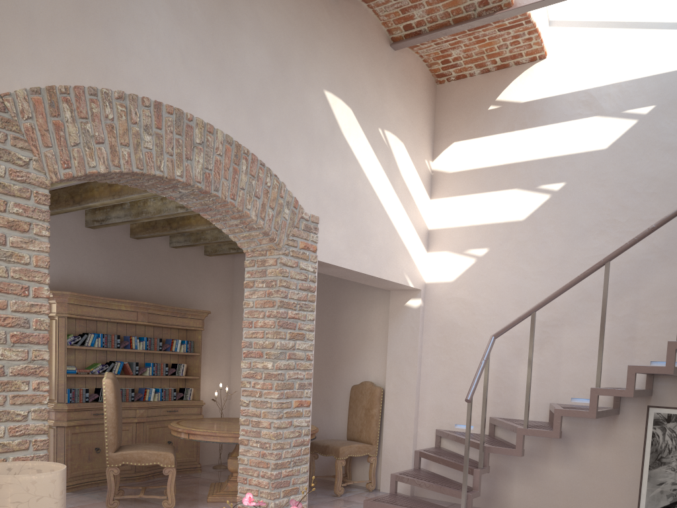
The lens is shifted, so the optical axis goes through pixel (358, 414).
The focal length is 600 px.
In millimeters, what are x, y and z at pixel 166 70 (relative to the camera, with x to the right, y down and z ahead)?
(-1144, -2042, 3562)

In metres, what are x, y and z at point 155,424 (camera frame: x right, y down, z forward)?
(-2.32, 0.12, 6.85)

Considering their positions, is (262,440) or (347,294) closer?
(262,440)

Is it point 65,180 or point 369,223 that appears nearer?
point 65,180

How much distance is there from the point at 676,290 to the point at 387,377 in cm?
292

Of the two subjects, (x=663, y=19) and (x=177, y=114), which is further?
(x=663, y=19)

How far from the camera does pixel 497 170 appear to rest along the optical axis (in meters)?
5.95

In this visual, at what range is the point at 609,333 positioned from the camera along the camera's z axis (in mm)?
5424

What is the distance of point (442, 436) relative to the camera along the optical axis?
6205mm

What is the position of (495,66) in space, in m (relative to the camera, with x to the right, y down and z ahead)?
(1.34, -3.41, 5.87)

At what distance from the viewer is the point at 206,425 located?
5.90 meters

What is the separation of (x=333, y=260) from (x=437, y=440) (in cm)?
233

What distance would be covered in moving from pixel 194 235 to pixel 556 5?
4325 mm

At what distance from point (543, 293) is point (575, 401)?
1082 mm

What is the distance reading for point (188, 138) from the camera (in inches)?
146

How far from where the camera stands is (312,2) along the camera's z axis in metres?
4.57

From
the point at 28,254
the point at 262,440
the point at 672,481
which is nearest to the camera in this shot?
the point at 28,254

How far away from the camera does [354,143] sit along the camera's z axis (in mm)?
5163

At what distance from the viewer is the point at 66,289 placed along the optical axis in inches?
242

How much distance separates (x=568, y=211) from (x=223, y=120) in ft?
10.8

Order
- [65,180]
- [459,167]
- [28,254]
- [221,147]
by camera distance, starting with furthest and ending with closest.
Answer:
1. [459,167]
2. [221,147]
3. [65,180]
4. [28,254]

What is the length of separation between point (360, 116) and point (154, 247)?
304cm

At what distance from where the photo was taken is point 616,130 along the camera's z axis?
5328mm
